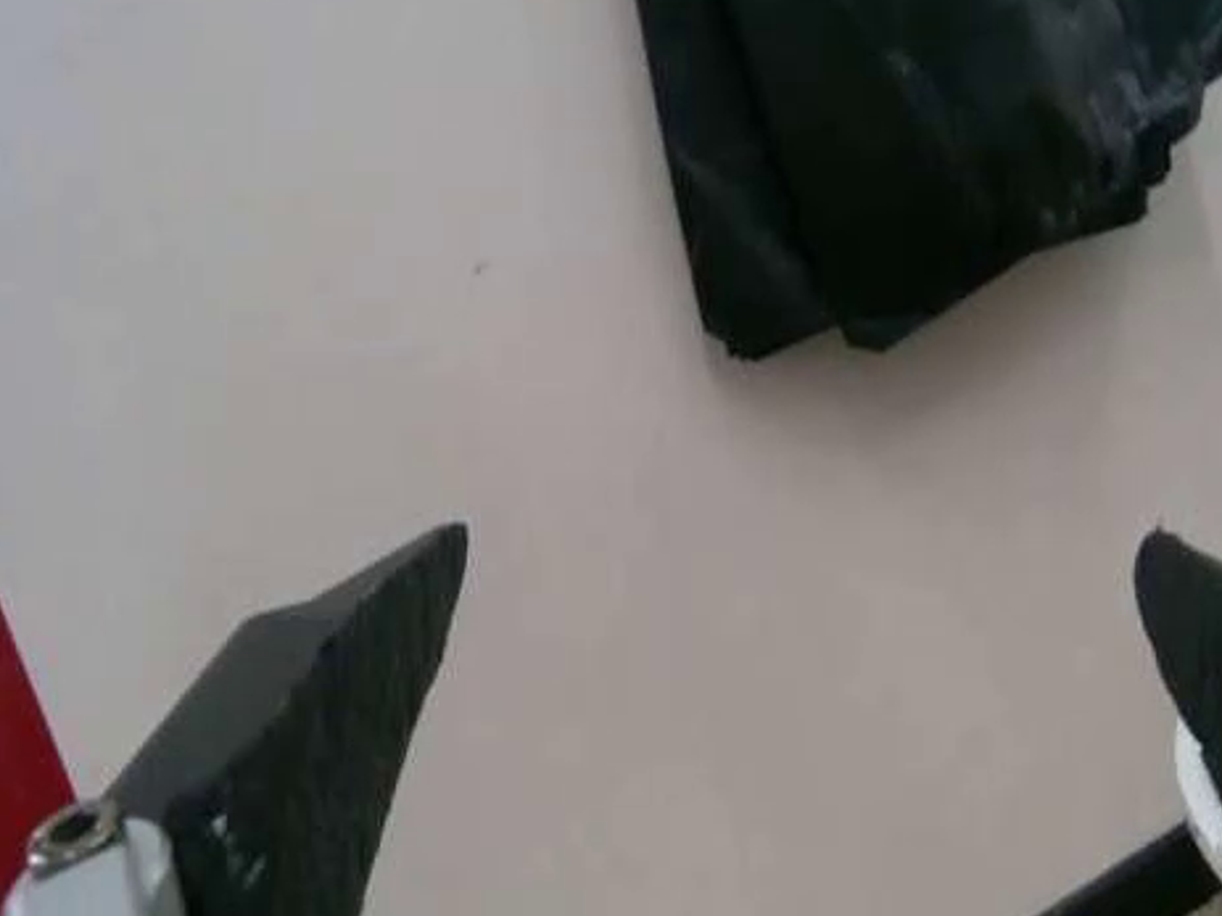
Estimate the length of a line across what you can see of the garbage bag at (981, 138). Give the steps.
Physical span ~ 31.5 cm
Opposite edges: (663, 138), (1178, 138)
Span in pixels = 1178 - 663 = 515 px
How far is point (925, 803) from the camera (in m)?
0.591
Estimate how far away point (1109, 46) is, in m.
0.492
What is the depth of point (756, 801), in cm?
55.9
